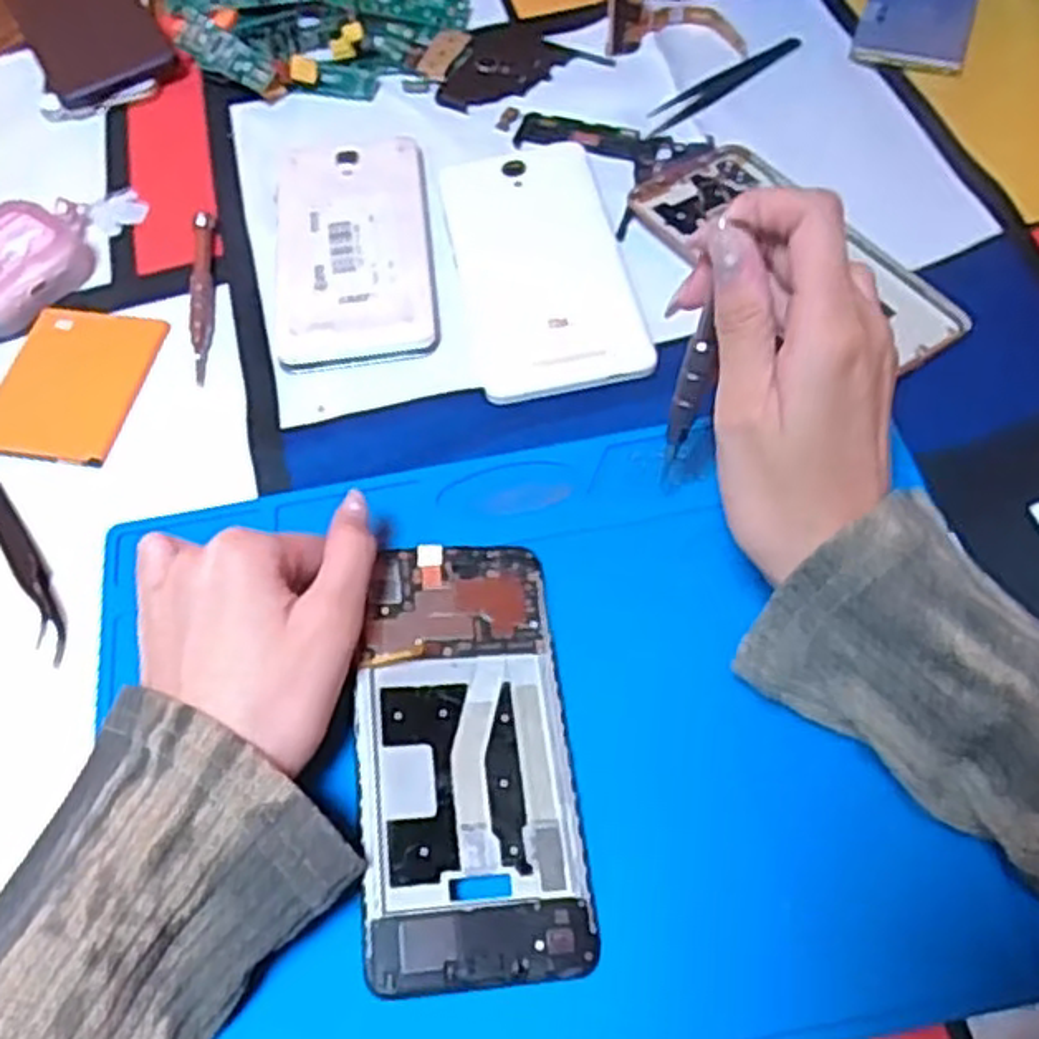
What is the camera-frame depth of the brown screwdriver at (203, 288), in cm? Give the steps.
Edges: (203, 211), (201, 386)
True size across the line of sight ≈ 8.2 cm
Size in pixels = √((203 − 201)² + (386 − 211)²) = 175 px
Focal length ≈ 990 px
Depth = focal length × true size / size in pixels = 990 × 8.2 / 175 = 46.4 cm
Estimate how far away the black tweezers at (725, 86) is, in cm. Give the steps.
Edges: (651, 132), (799, 47)
True size across the line of sight ≈ 9.0 cm
Size in pixels = √((799 − 651)² + (132 − 47)²) = 171 px
Depth = focal length × true size / size in pixels = 990 × 9.0 / 171 = 52.1 cm
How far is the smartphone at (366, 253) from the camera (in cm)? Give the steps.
Edges: (356, 147), (356, 362)
True size across the line of sight ≈ 10.3 cm
Size in pixels = 362 − 147 = 215 px
Depth = focal length × true size / size in pixels = 990 × 10.3 / 215 = 47.4 cm
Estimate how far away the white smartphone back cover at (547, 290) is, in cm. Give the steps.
Edges: (525, 148), (574, 391)
True size across the line of sight ≈ 11.4 cm
Size in pixels = √((574 − 525)² + (391 − 148)²) = 248 px
Depth = focal length × true size / size in pixels = 990 × 11.4 / 248 = 45.5 cm
